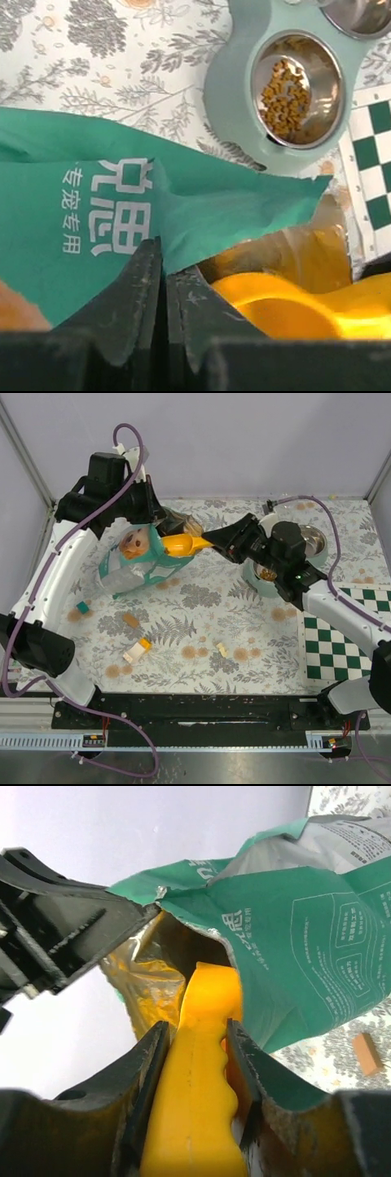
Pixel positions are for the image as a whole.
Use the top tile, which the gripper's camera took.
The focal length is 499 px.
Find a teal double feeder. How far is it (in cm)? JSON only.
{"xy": [233, 78], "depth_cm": 48.6}
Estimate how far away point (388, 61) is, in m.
0.627
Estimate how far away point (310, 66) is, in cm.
53.0
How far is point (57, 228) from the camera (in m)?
0.160
